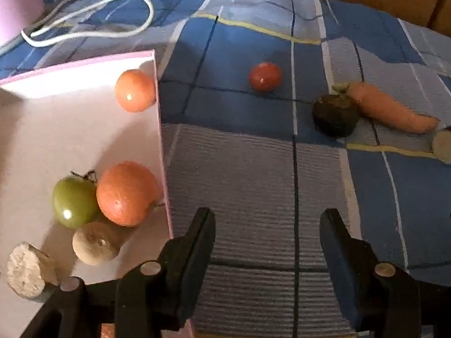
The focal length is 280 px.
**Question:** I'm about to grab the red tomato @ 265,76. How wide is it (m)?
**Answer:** Around 0.031 m.

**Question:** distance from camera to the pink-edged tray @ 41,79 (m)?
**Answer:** Around 0.197 m.

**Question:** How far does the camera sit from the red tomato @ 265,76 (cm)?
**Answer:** Around 24.9 cm.

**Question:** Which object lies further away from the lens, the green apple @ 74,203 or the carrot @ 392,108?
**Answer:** The carrot.

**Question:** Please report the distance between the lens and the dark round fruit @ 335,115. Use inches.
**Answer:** Around 8.9 in.

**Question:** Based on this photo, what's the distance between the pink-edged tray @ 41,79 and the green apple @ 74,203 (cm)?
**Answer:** Around 15.4 cm.

